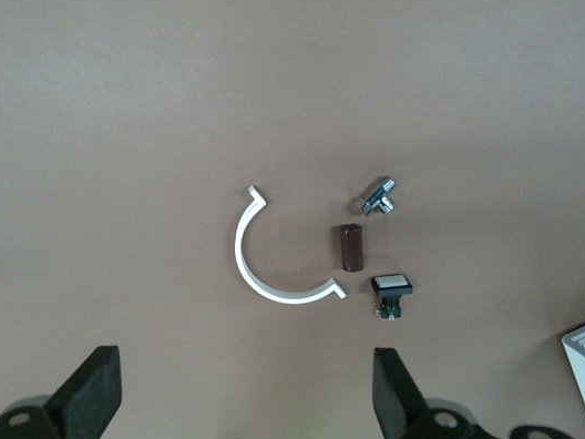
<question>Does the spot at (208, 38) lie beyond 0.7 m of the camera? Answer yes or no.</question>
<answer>no</answer>
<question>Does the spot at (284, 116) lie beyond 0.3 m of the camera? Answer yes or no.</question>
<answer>yes</answer>
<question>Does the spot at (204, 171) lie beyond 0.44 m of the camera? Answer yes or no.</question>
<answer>yes</answer>
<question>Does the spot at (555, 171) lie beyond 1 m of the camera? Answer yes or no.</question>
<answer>no</answer>
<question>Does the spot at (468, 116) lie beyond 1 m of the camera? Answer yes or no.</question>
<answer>no</answer>
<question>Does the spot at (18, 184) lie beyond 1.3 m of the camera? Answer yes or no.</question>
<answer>no</answer>
